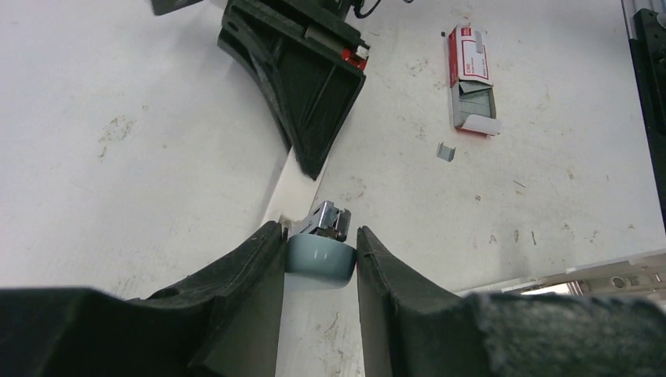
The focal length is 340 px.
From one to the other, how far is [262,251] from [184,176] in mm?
177

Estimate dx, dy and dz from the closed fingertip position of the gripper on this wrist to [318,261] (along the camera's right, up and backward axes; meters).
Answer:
(0.000, -0.010, 0.016)

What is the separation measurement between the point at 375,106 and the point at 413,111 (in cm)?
3.7

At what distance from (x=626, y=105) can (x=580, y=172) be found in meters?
0.127

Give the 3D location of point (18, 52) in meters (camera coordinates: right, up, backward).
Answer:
(-0.250, 0.112, -0.269)

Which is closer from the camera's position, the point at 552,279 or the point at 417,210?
the point at 552,279

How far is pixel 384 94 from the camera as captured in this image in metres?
0.320

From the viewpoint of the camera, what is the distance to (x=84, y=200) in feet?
0.778

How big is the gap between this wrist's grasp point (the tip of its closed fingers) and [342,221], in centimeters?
1.1

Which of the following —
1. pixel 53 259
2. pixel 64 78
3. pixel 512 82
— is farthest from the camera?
pixel 512 82

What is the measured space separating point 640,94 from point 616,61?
4.8 cm

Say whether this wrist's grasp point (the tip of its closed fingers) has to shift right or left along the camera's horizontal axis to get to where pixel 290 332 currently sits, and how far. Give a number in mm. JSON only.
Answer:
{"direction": "left", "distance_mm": 22}

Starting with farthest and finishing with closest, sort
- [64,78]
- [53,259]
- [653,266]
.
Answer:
1. [64,78]
2. [53,259]
3. [653,266]

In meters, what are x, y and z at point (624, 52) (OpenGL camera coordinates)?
(0.360, 0.172, -0.412)

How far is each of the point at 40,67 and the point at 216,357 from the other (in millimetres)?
322

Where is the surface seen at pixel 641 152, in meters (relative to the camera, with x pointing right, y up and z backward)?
(0.327, 0.042, -0.354)

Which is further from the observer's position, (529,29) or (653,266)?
(529,29)

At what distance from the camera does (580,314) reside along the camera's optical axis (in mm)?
32

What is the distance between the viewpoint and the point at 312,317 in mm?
237

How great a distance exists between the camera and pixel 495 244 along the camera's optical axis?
0.284 meters

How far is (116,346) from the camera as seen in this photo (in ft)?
0.126

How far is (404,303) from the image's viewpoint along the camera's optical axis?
6.5 centimetres

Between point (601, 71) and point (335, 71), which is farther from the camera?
point (601, 71)

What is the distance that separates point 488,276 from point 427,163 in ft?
0.346

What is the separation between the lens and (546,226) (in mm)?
299

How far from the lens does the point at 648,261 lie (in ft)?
0.631

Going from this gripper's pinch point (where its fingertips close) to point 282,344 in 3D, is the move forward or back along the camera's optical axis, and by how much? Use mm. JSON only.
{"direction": "forward", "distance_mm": 78}
